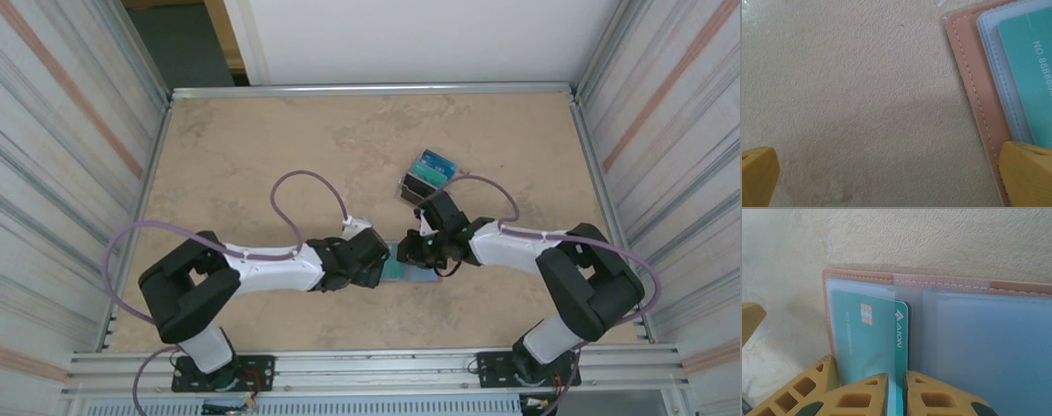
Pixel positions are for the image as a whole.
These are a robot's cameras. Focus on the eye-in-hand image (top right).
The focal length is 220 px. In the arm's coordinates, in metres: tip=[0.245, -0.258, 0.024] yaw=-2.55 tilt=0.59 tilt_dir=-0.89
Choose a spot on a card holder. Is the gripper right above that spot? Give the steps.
Card holder: at (970, 74)
Where the gripper would land: (887, 149)
Offset right in the image ≈ 0.038 m
Offset up in the image ≈ 0.035 m
Image right, in the arm's axes = (cos(yaw), sin(yaw)) = (cos(-2.55), sin(-2.55)) = (-0.830, -0.558)
Image up, in the arm's axes = (-sin(yaw), cos(yaw)) = (0.558, -0.830)
Move = offset right * image right + offset up * image up = 0.038 * (-0.830, -0.558) + 0.035 * (0.558, -0.830) = (-0.012, -0.050) m
New position = tip + move = (0.245, -0.258) + (-0.012, -0.050) = (0.233, -0.308) m
Length of the move = sqrt((-0.012)^2 + (-0.050)^2) = 0.051 m
Lined up (within 0.02 m)? 0.051 >= 0.02, so no
